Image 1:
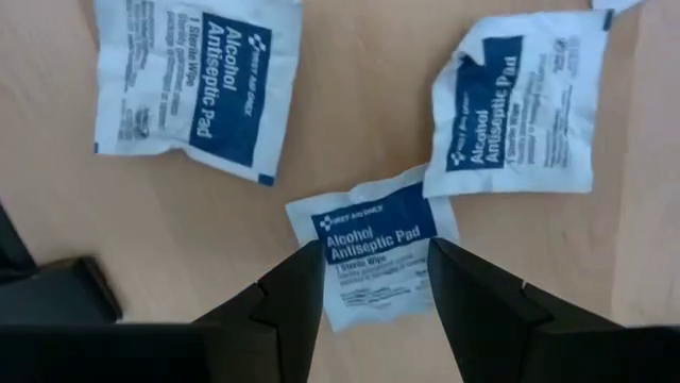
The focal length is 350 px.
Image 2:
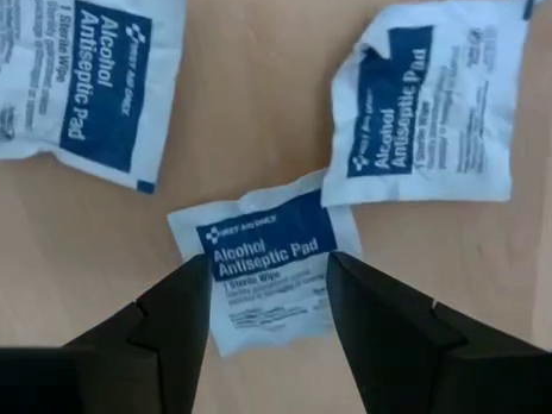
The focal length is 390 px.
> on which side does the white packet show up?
left
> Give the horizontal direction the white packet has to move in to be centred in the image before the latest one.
right
